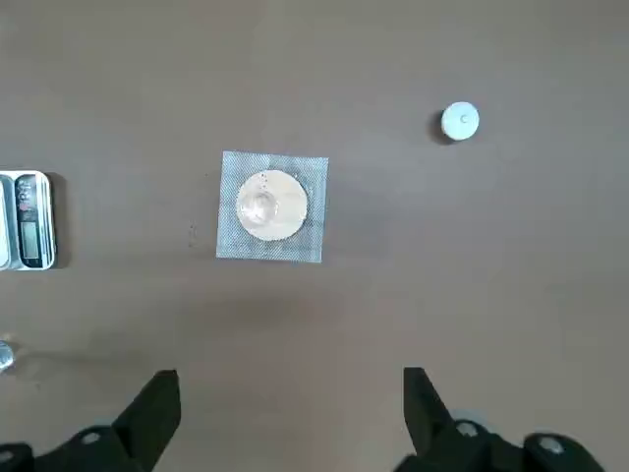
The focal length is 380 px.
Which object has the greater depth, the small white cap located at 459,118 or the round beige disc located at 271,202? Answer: The small white cap
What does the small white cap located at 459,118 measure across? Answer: Approximately 52 millimetres
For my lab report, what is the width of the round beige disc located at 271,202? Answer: Approximately 82 millimetres
